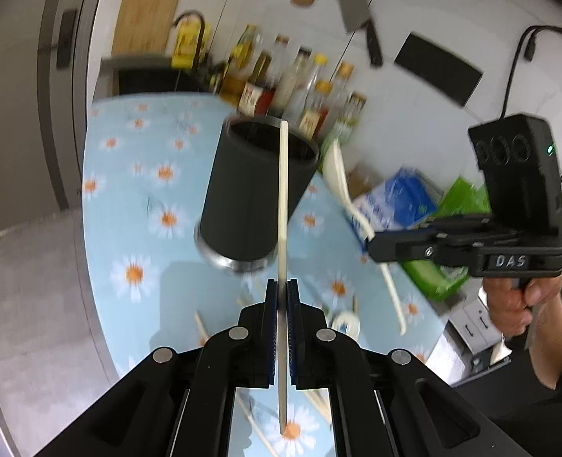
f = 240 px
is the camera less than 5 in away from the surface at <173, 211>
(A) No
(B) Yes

(A) No

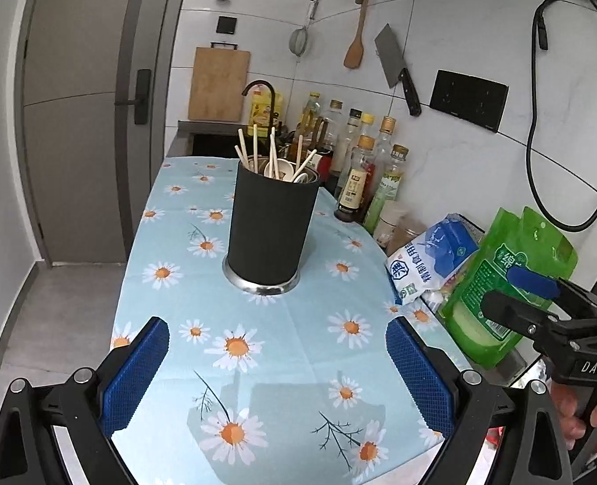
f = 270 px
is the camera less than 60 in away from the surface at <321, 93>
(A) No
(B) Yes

(B) Yes

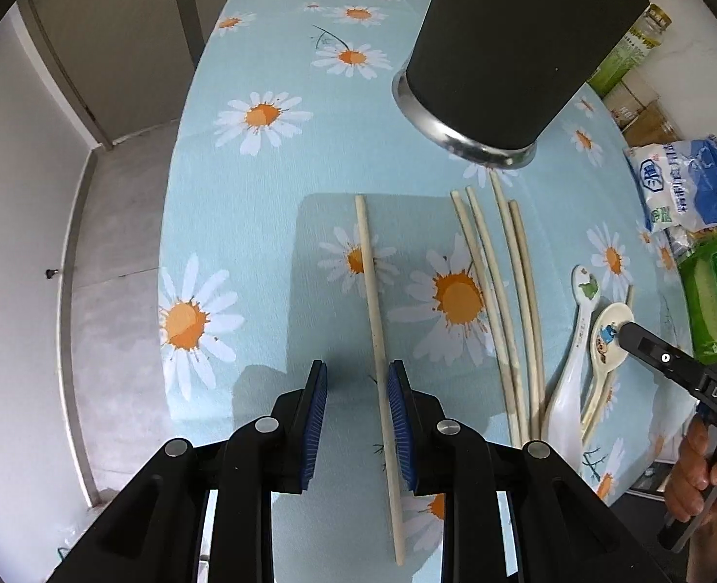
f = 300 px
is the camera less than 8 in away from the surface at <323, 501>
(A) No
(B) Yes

(B) Yes

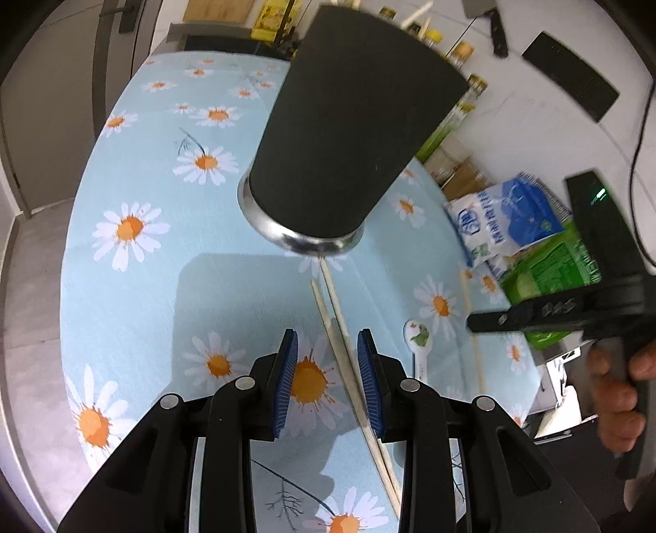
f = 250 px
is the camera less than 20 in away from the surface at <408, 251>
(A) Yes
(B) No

(A) Yes

